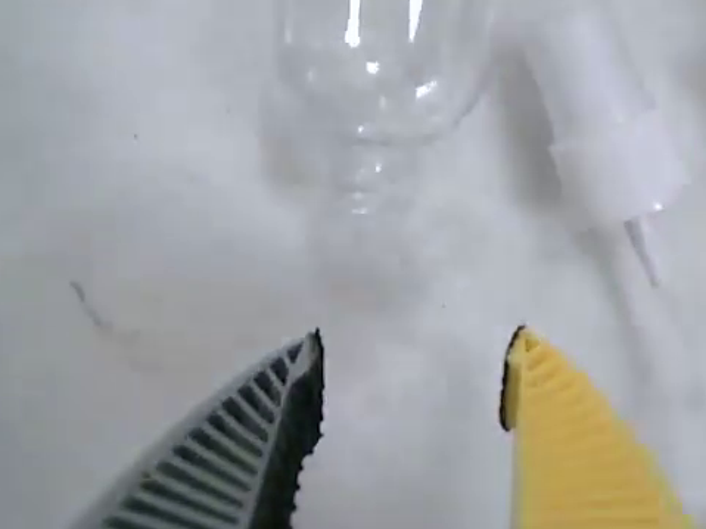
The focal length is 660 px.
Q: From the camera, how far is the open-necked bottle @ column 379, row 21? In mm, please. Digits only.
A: 140
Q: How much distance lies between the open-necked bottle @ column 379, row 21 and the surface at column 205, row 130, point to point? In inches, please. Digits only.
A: 1.8
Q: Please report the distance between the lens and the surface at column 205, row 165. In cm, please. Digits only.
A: 15.6
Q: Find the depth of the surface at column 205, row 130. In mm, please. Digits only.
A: 154
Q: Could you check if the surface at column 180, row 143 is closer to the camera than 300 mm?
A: Yep
